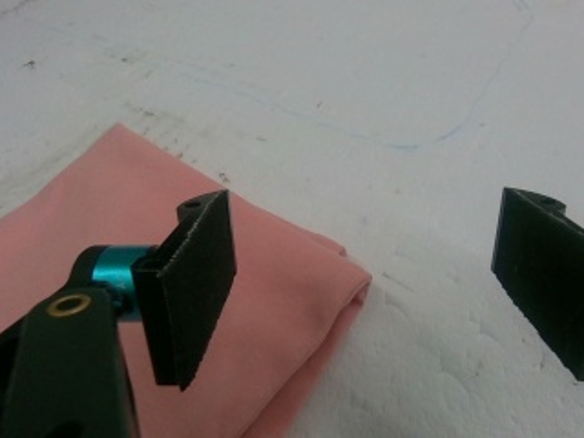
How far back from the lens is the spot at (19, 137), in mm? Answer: 246mm
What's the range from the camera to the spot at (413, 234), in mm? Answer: 160mm
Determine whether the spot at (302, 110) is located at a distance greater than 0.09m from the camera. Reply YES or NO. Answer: YES
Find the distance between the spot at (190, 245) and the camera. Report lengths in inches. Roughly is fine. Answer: 3in
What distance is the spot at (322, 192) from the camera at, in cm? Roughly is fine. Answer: 18cm
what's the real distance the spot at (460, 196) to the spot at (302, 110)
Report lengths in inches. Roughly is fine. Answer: 4in
